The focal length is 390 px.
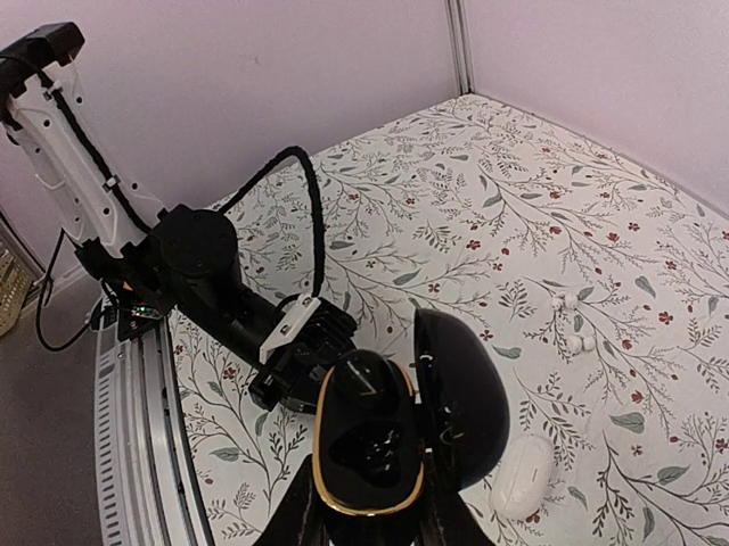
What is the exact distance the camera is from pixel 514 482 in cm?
23.6

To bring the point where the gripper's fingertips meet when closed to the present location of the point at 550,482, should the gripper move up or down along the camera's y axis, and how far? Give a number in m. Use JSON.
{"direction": "down", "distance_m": 0.111}

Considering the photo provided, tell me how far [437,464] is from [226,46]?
0.716m

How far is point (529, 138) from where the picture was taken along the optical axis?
0.595m

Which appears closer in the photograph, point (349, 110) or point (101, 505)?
point (101, 505)

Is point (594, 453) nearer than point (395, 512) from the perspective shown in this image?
No

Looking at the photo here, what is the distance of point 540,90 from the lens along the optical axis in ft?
2.067

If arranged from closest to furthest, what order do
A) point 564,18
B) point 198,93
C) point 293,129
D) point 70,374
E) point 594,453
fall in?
1. point 594,453
2. point 70,374
3. point 564,18
4. point 198,93
5. point 293,129

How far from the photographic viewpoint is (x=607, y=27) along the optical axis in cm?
43.0

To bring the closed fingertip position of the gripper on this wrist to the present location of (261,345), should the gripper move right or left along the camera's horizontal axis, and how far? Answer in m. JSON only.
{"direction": "left", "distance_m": 0.086}

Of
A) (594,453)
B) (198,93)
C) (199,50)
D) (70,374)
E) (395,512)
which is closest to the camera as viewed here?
(395,512)

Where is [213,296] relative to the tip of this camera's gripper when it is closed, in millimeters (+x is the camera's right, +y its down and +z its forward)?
(-115, -33, 181)

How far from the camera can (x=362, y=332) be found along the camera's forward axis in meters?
0.394

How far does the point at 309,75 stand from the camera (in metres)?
0.679

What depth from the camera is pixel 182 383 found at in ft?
1.289

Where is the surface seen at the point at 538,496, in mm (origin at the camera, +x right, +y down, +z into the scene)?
(122, 160, 225)

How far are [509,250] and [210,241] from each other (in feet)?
1.055

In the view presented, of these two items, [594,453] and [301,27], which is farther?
[301,27]

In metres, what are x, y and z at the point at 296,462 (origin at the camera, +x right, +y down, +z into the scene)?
(-0.060, 0.167, 0.307)

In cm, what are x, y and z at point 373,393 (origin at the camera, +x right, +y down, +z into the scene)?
(0.2, 2.8, 8.6)

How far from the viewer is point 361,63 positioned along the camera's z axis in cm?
70.8

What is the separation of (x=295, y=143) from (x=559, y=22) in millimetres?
551

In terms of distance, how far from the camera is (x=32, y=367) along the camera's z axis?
0.469m

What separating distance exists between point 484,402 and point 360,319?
13.16 inches

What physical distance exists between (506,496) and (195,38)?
75.4cm

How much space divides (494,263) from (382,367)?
1.168 feet

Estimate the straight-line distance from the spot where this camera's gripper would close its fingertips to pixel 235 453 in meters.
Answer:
0.286
